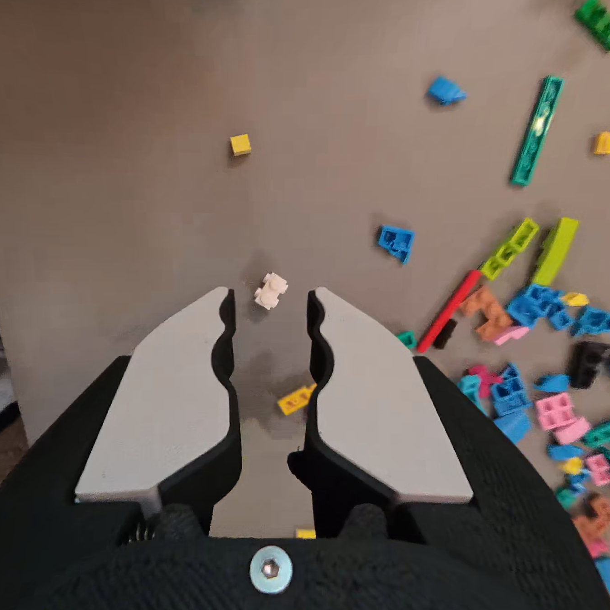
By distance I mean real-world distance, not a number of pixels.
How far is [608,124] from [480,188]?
6.4cm

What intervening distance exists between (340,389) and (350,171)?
0.411ft

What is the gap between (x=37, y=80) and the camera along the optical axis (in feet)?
0.52

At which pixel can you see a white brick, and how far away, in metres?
(270, 291), 0.171 metres

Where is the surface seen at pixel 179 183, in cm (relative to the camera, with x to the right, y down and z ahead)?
(-6.0, -5.7, 17.0)

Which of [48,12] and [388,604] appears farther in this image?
[48,12]

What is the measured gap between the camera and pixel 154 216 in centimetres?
17.0

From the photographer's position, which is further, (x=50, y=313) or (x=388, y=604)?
(x=50, y=313)

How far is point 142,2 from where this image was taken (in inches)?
6.27

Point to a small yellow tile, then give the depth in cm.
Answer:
(240, 144), 16.6 cm

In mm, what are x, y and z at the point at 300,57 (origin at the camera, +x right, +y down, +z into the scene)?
(-4, -111, 169)

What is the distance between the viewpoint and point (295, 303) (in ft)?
0.60

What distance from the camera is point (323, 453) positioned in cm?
7.0

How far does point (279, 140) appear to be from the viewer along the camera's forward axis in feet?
0.57

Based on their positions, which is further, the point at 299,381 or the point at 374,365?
the point at 299,381

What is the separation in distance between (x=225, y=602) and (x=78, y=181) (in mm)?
181

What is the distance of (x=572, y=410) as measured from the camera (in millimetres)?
204

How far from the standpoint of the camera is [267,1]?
165 millimetres

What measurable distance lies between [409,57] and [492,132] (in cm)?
5.2
